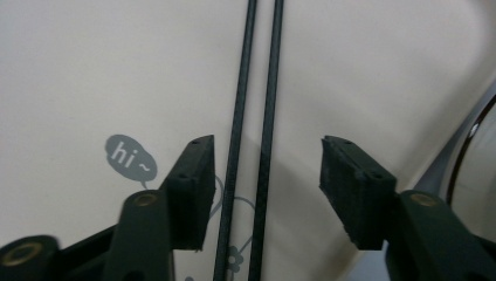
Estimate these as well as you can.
What's the span of the grey speech bubble along its longest direction?
A. 1.6 centimetres B. 3.1 centimetres C. 0.8 centimetres
B.
the grey speech bubble, width
Give it in centimetres.
1.7 centimetres.
From where this photo was taken, how far away is the grey speech bubble?
A. 24.5 centimetres B. 13.2 centimetres
B.
